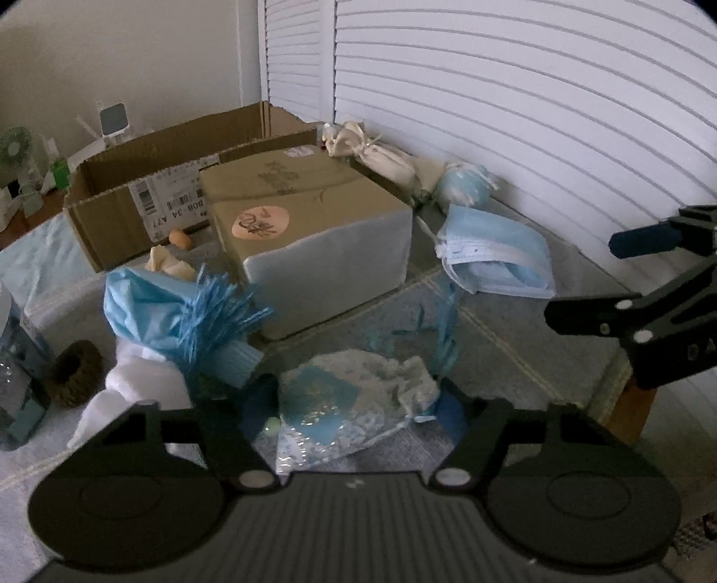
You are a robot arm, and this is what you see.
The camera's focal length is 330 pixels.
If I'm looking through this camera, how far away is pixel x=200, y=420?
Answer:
About 82mm
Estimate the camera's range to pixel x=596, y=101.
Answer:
About 183mm
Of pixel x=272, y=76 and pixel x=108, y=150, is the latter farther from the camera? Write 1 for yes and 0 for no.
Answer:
0
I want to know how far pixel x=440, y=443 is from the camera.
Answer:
About 139mm
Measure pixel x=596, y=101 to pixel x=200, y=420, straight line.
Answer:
About 332mm
